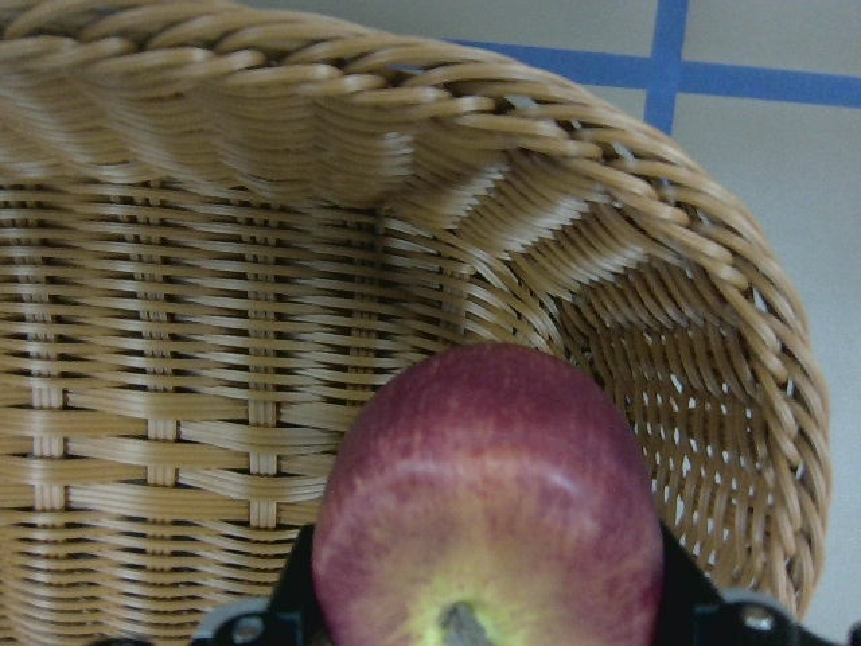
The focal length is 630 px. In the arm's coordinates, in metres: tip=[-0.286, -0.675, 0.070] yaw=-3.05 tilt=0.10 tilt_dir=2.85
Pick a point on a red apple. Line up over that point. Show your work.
Red apple: at (489, 517)
Where the gripper would land: (453, 467)
Gap right in the image ≈ -0.005 m (as if seen from straight overhead; perspective puts the point's pixel right of the landing spot)
Gap up in the image ≈ 0.031 m (as if seen from straight overhead; perspective puts the point's pixel below the landing spot)
Image right, in the arm's axes = (cos(yaw), sin(yaw)) = (cos(-3.05), sin(-3.05)) = (-0.996, -0.091)
Image up, in the arm's axes = (-sin(yaw), cos(yaw)) = (0.091, -0.996)
Move = gap right · image right + gap up · image up = -0.005 · (-0.996, -0.091) + 0.031 · (0.091, -0.996) = (0.008, -0.030) m
Target = tip + move = (-0.286, -0.675) + (0.008, -0.030) = (-0.278, -0.705) m
Length of the move = √(0.008² + (-0.030)²) = 0.031 m
Lined up already (within 0.02 m)? 0.031 ≥ 0.02, so no
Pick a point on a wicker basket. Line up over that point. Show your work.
Wicker basket: at (264, 207)
Where the gripper would land: (453, 467)
Gap right in the image ≈ -0.057 m
Gap up in the image ≈ 0.090 m
Image right, in the arm's axes = (cos(yaw), sin(yaw)) = (cos(-3.05), sin(-3.05)) = (-0.996, -0.091)
Image up, in the arm's axes = (-sin(yaw), cos(yaw)) = (0.091, -0.996)
Move = gap right · image right + gap up · image up = -0.057 · (-0.996, -0.091) + 0.090 · (0.091, -0.996) = (0.065, -0.084) m
Target = tip + move = (-0.286, -0.675) + (0.065, -0.084) = (-0.221, -0.759) m
Length of the move = √(0.065² + (-0.084)²) = 0.106 m
Lined up already (within 0.02 m)? 0.106 ≥ 0.02, so no
